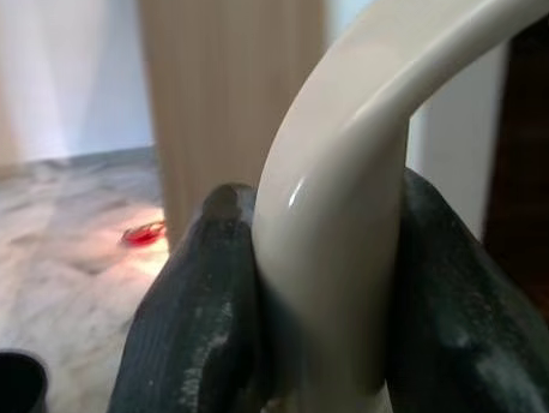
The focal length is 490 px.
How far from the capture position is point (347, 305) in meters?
0.066

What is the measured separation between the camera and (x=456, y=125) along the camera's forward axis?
0.902 meters

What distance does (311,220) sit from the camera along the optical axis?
6.1cm

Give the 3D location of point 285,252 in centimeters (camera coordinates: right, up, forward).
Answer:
(0.1, -0.6, 6.5)

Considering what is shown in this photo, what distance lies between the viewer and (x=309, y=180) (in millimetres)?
61

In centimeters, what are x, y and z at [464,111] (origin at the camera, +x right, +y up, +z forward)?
(34.3, 17.5, 89.7)

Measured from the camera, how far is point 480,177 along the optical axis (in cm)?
94.5

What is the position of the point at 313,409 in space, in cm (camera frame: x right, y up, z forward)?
(0.6, -3.1, 7.5)

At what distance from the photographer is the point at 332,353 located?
0.070 metres

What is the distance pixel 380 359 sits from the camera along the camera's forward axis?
0.071 meters

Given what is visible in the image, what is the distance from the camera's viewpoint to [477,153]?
0.929m

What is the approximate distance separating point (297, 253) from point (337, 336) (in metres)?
0.014

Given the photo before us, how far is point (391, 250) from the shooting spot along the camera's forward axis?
6.5cm
